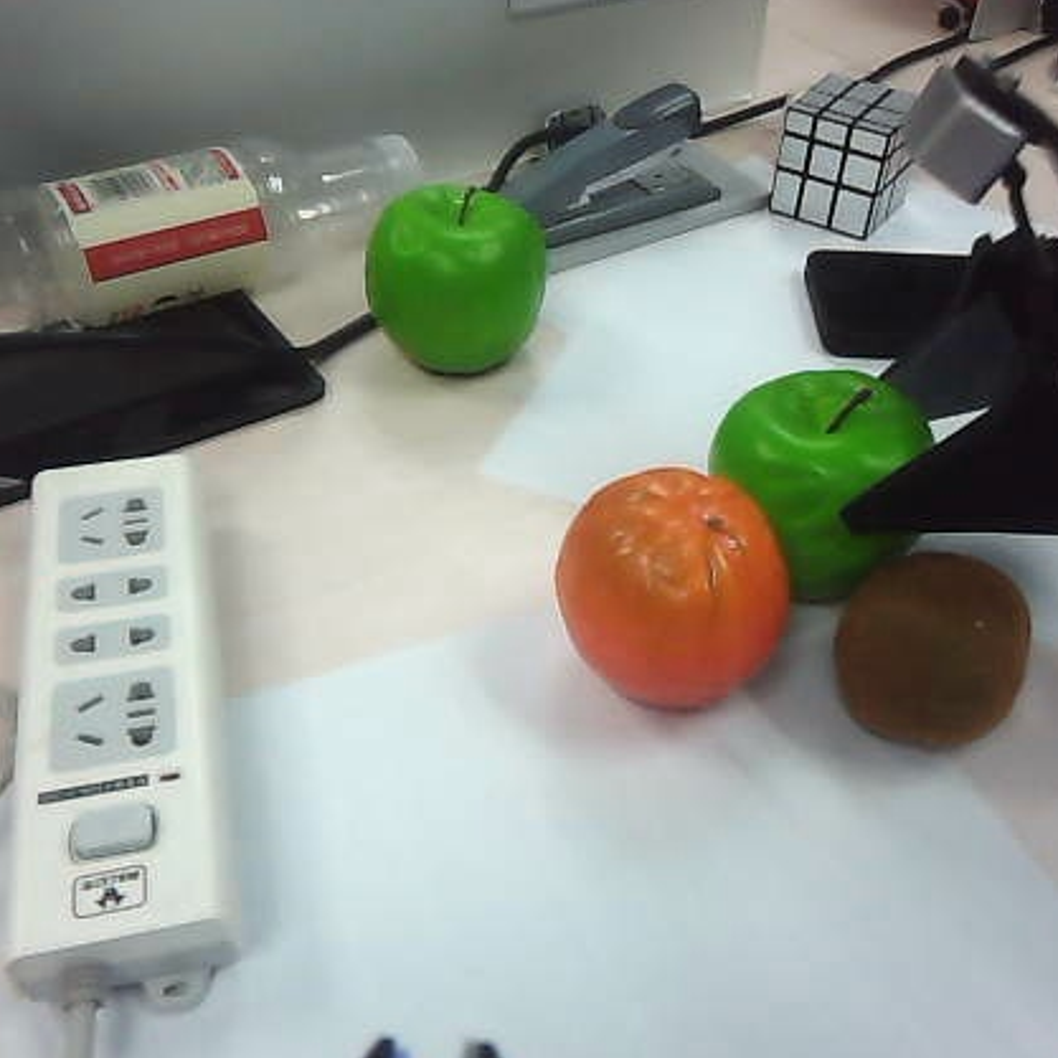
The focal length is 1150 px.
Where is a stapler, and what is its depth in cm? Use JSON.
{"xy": [620, 166], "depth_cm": 60.2}
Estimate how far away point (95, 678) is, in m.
0.35
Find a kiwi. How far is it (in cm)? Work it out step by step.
Pixel: (937, 653)
Edge pixels: (911, 747), (950, 553)
Size in the image = √((950 - 911)² + (747 - 553)²) = 198 px
Real size ≈ 6.5 cm
Distance = focal length · real size / size in the image = 1150 · 6.5 / 198 = 37.8 cm
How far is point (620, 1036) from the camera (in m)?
0.32
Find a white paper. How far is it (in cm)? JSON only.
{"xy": [627, 952], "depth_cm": 33.2}
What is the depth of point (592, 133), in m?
0.60
